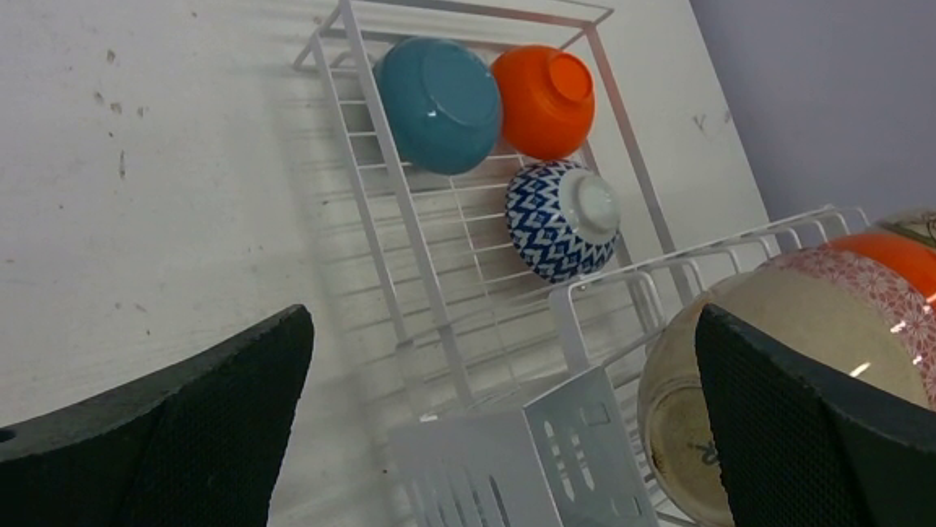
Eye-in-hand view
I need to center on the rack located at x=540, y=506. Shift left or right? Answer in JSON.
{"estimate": "right"}

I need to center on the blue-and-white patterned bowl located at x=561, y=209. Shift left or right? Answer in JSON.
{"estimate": "right"}

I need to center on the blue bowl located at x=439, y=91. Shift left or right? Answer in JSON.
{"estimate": "left"}

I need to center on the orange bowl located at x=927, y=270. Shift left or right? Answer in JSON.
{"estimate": "right"}

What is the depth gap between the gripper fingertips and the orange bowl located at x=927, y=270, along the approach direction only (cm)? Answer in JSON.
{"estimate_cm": 13.5}

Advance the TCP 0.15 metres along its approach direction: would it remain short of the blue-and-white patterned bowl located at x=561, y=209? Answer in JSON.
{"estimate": true}

